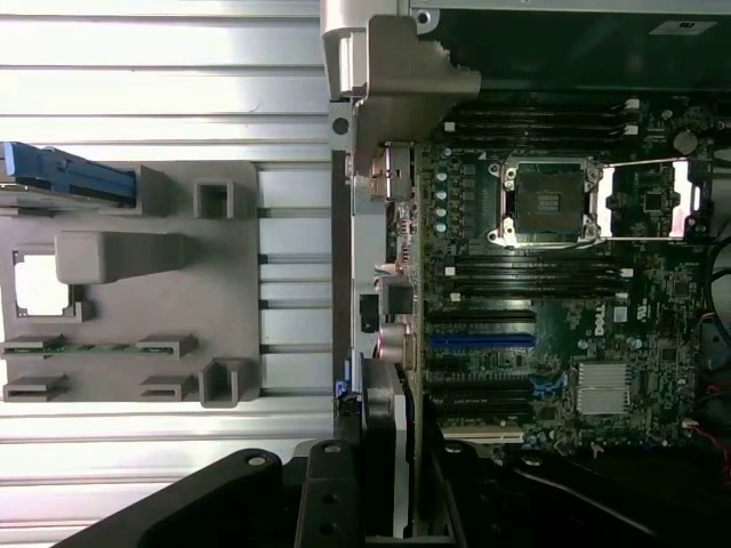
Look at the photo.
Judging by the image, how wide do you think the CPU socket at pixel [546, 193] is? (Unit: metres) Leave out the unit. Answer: 0.081
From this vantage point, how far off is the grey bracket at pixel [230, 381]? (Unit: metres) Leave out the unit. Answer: 0.380
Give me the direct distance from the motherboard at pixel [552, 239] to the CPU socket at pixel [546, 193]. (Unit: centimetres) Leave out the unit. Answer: 3.8
